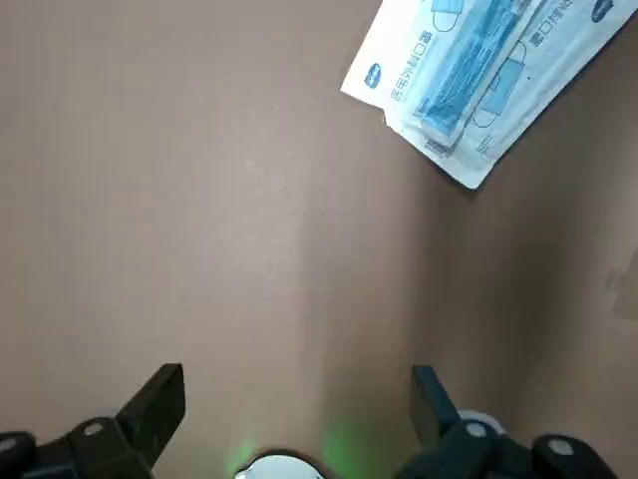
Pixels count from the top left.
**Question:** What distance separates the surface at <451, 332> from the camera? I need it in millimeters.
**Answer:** Approximately 566 millimeters.

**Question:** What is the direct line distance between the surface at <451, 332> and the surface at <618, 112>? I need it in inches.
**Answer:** Approximately 13.5 inches.

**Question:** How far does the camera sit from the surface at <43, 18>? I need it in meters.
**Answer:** Approximately 0.465 meters.

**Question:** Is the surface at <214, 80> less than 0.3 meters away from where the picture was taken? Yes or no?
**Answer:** No.

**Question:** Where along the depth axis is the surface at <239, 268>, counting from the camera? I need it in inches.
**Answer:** Approximately 22.2 inches.

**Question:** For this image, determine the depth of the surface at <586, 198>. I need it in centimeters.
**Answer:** Approximately 47.5 centimeters.

